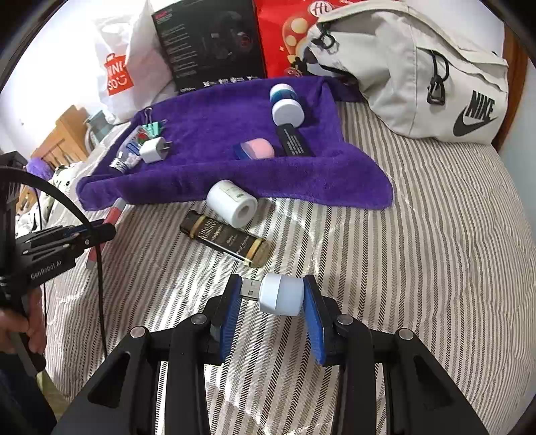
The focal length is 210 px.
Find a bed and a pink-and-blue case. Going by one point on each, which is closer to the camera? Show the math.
Bed: at (419, 214), depth ≈ 15.2 cm
Pink-and-blue case: at (255, 149), depth ≈ 18.4 cm
Compare the depths: 15.2 < 18.4
Answer: bed
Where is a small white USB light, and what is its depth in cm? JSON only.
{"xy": [278, 294], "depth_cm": 9.9}
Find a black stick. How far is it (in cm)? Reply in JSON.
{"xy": [295, 141], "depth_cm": 19.4}
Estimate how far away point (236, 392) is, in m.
0.102
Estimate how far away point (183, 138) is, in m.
0.252
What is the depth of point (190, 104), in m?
0.288
